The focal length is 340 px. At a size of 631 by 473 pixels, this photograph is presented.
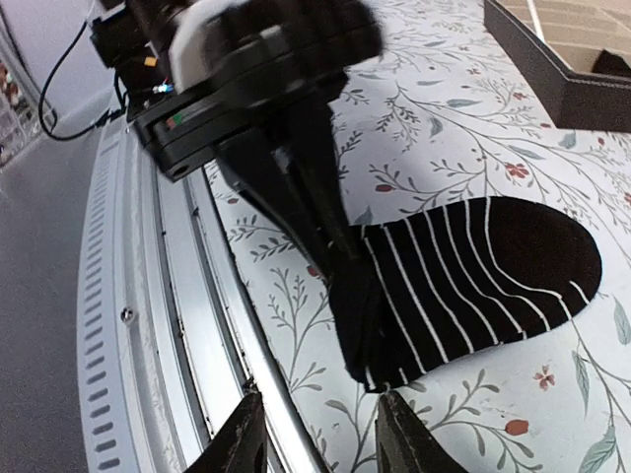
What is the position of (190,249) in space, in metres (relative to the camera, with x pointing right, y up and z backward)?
(-0.083, -0.010, -0.212)

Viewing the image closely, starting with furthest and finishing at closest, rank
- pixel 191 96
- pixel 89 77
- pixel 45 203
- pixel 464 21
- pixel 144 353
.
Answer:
pixel 89 77 → pixel 464 21 → pixel 45 203 → pixel 144 353 → pixel 191 96

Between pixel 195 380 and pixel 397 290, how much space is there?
11.2 cm

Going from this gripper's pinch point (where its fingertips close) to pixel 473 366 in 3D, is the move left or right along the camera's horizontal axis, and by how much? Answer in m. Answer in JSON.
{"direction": "right", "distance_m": 0.068}

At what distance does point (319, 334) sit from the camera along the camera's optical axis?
0.157 meters

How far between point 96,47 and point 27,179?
0.258 m

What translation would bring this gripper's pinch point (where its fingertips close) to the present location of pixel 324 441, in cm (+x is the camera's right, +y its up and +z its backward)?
(0.2, -3.6, -3.1)

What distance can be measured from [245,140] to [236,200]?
4.46 inches

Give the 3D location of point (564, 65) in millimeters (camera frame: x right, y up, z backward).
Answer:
(182, 124, -179)

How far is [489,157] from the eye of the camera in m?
0.204

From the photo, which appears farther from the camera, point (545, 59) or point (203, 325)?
point (545, 59)

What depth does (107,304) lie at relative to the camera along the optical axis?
0.642 feet

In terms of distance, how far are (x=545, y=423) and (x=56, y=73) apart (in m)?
0.851

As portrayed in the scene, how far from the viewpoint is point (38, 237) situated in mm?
277

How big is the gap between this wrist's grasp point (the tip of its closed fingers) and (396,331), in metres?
0.060

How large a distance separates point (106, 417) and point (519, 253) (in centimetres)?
23.8

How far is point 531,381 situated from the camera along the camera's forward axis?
11.7 centimetres

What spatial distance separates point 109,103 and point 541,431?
2.188ft

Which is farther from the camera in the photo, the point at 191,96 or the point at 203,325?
the point at 203,325

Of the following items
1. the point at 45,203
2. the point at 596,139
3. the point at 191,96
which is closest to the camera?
the point at 191,96

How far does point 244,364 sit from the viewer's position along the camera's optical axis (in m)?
0.157

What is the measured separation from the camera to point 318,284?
0.573 ft

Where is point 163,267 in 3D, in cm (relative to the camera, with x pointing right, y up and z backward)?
(-10.2, -2.2, -20.7)

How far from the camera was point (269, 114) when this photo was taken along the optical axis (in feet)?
0.413

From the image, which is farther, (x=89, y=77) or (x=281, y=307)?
(x=89, y=77)

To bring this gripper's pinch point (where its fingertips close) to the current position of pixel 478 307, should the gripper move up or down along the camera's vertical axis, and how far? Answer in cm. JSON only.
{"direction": "up", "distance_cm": 1.9}

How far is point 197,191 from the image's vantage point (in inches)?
9.85
